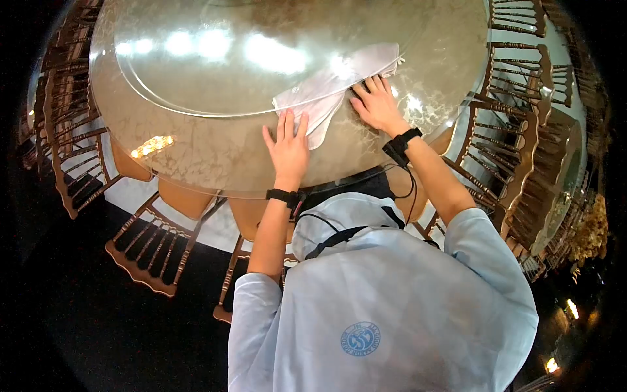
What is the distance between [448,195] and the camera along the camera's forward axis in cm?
29.4

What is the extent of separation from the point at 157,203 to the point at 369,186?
1.460 m

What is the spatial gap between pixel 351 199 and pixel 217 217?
120.0 centimetres

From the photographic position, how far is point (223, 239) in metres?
1.378

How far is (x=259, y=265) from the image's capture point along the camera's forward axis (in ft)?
1.101

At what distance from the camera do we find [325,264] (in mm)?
299

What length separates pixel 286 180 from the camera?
42.1cm

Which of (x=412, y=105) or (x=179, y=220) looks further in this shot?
(x=179, y=220)

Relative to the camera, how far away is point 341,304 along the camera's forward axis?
0.233 metres

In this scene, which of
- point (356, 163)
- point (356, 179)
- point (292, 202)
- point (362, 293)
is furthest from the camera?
point (356, 179)

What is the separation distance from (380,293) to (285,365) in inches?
5.95

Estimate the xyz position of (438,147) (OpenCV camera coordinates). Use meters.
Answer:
(0.594, -0.196, 0.835)

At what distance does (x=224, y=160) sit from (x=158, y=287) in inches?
23.54

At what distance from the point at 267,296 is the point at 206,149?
1.317 ft

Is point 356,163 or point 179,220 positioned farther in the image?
point 179,220

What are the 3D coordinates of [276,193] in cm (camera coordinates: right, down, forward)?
(-8.2, 1.2, 41.4)

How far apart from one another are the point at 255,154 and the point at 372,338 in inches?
18.49

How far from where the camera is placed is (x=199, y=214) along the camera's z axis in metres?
0.904

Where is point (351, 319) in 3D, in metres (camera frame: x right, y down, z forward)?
(0.045, 0.164, 0.210)

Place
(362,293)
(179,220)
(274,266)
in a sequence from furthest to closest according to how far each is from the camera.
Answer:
(179,220)
(274,266)
(362,293)

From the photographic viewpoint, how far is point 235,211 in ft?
2.865

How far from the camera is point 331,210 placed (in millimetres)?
501

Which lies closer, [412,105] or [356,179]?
[412,105]
